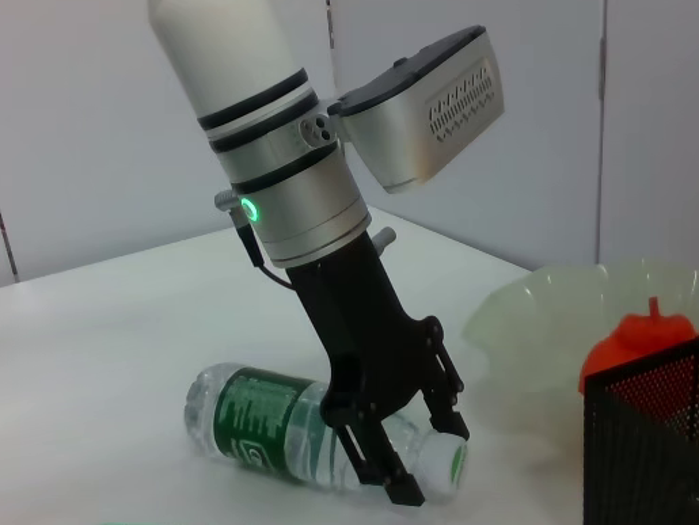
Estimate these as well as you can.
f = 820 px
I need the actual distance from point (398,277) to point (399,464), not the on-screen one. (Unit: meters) Looks like 0.390 m.
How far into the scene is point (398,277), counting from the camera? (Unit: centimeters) 79.3 cm, roughly.
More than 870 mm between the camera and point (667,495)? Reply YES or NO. NO
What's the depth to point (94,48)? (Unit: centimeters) It's 85.0 cm away.
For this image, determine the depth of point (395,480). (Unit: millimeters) Roughly 411 mm from the viewpoint.
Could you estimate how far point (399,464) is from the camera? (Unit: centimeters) I'd estimate 41.4 cm.
